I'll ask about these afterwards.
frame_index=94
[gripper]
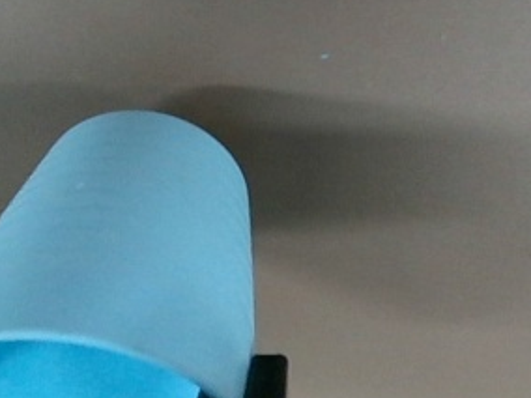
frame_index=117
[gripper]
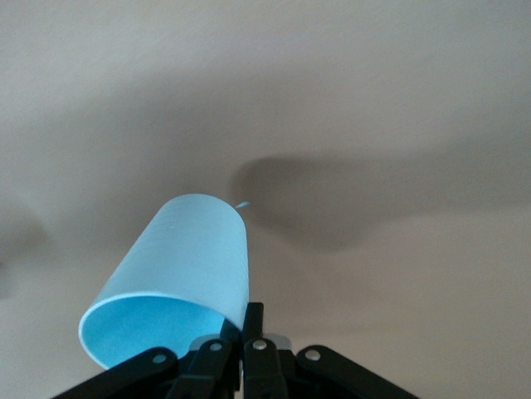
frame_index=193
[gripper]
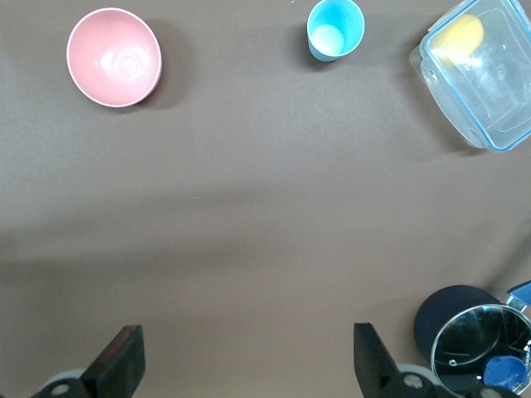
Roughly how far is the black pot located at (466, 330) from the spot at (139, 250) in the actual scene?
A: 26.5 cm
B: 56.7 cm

B

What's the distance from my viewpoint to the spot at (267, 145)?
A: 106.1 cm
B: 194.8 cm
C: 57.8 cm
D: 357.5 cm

C

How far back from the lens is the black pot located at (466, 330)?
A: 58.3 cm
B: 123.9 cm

A

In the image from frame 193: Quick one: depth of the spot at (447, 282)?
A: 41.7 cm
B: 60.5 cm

B

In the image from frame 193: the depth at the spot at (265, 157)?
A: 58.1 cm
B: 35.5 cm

A

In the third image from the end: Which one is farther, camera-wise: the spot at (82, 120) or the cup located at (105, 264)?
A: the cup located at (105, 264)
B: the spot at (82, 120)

B

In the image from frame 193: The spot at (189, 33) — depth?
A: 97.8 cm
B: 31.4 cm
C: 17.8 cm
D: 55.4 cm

D

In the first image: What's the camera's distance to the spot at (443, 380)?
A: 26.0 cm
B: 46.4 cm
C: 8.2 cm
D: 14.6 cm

A

